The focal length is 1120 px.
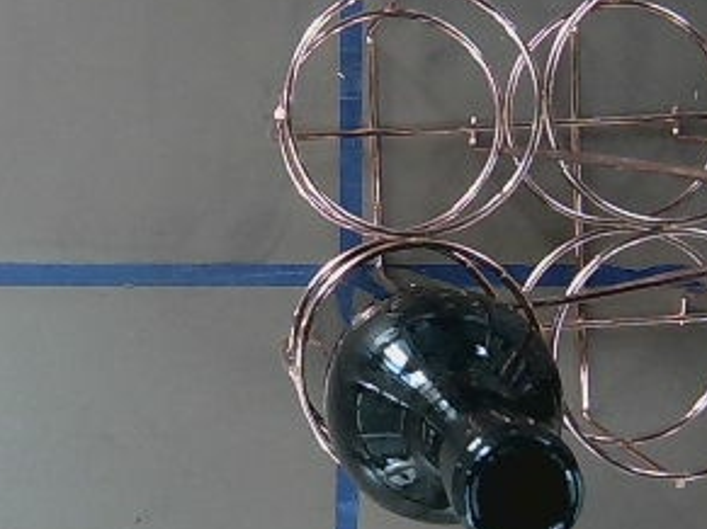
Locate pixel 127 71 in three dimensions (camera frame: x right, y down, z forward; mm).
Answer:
(-97, -83, 481)

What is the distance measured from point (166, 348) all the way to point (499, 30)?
0.656ft

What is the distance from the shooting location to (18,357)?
48.3 centimetres

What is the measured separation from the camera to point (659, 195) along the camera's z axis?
501 millimetres

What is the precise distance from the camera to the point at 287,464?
49.5 cm

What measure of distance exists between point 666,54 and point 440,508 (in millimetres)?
259

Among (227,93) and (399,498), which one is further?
(227,93)

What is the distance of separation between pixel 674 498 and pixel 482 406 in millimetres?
251

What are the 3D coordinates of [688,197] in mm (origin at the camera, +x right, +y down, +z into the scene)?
(145, -29, 499)

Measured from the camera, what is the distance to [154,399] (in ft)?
1.604

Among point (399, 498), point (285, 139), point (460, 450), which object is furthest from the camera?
point (285, 139)

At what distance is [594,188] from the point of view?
500 millimetres

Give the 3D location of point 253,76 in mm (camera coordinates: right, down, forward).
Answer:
(-43, -81, 486)

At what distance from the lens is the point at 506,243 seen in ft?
1.631

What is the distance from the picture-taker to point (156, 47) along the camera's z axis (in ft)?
1.580

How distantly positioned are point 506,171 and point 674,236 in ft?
0.260

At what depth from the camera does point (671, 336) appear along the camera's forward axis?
0.504 m

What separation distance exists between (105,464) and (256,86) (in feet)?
0.587

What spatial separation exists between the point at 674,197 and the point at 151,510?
0.879 ft

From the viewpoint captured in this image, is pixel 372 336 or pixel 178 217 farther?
pixel 178 217

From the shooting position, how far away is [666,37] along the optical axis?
1.632ft

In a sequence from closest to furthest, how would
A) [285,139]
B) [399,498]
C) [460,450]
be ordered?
1. [460,450]
2. [399,498]
3. [285,139]

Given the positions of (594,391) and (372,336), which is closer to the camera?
(372,336)
